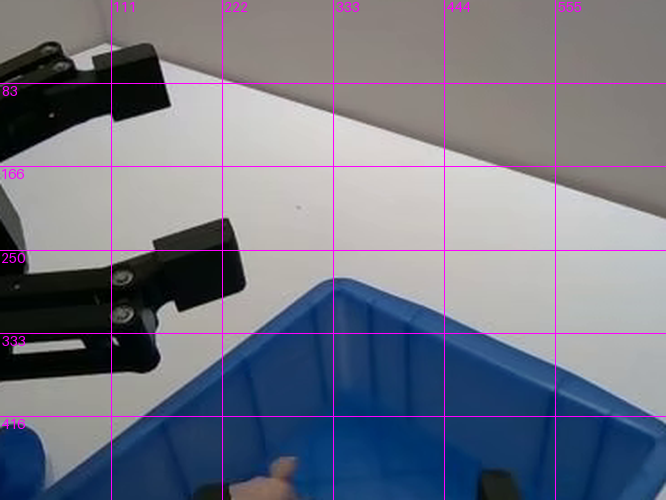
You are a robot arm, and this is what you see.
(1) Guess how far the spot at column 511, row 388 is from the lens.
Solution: about 303 millimetres
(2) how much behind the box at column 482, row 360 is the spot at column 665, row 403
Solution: about 59 millimetres
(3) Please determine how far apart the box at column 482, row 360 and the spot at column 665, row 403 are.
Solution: about 129 millimetres
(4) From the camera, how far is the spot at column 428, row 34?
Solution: about 576 millimetres
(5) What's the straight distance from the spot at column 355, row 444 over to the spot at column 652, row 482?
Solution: about 150 millimetres
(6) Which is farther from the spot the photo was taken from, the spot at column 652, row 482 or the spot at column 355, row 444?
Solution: the spot at column 355, row 444
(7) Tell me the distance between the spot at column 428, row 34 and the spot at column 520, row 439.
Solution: about 365 millimetres
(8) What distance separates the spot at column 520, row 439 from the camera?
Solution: about 312 millimetres
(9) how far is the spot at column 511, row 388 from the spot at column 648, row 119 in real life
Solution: about 271 millimetres
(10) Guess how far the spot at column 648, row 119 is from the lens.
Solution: about 486 millimetres
